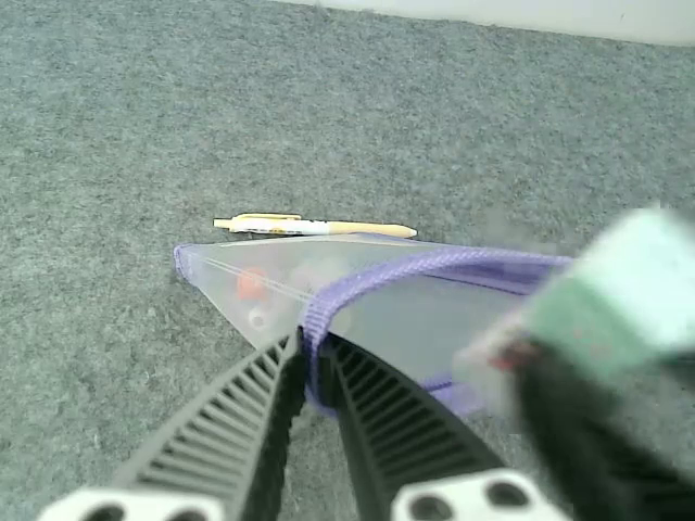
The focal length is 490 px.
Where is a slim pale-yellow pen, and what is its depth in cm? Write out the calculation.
Location: (315, 226)
Edges: (213, 221), (415, 229)
Size in pixels = sqrt((415 - 213)^2 + (229 - 221)^2) = 202 px
Real size: about 14.7 cm
Depth = focal length * real size / size in pixels = 490 * 14.7 / 202 = 35.7 cm
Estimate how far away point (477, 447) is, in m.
0.087
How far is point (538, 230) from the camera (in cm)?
40.2
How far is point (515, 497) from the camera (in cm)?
7.6
